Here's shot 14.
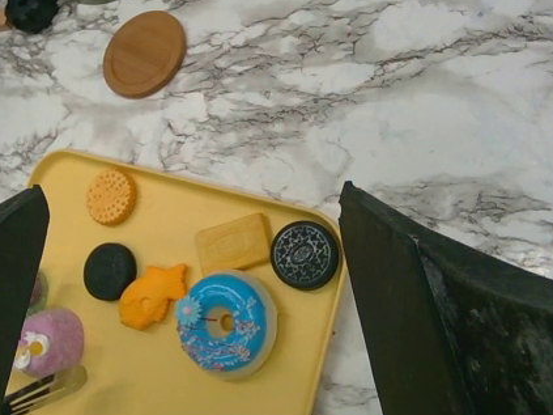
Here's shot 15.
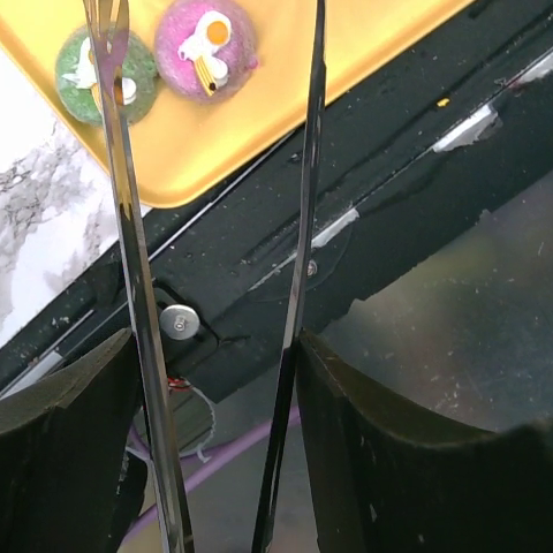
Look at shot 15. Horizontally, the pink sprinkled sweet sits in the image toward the left.
